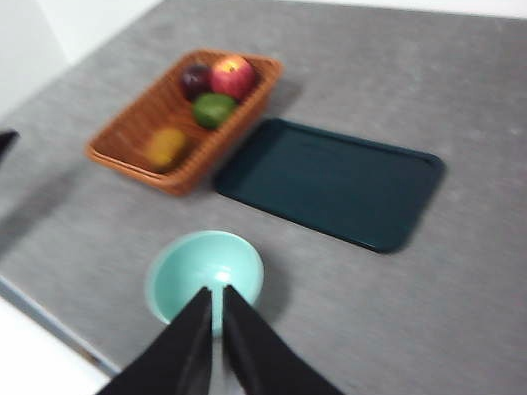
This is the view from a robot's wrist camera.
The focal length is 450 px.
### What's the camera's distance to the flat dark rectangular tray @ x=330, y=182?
About 58.4 centimeters.

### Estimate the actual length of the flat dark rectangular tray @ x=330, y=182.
About 26.7 centimeters.

